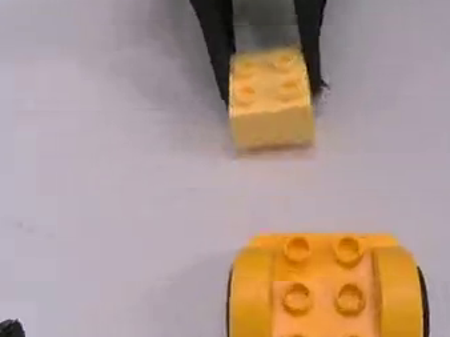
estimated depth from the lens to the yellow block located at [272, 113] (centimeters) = 20.5
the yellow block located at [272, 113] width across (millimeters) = 32
